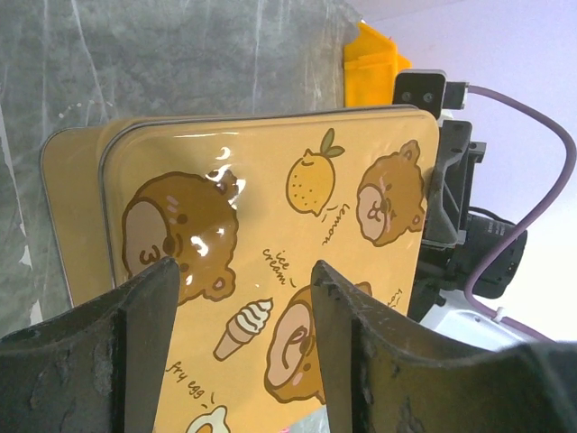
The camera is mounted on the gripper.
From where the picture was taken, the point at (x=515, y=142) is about 64.2 cm away.
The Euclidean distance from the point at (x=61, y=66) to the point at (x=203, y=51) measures 12.7 cm.
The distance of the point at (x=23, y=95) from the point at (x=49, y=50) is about 2.9 cm.
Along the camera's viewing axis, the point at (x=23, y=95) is 18.0 cm out.
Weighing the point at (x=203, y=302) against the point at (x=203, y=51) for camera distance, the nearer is the point at (x=203, y=302).
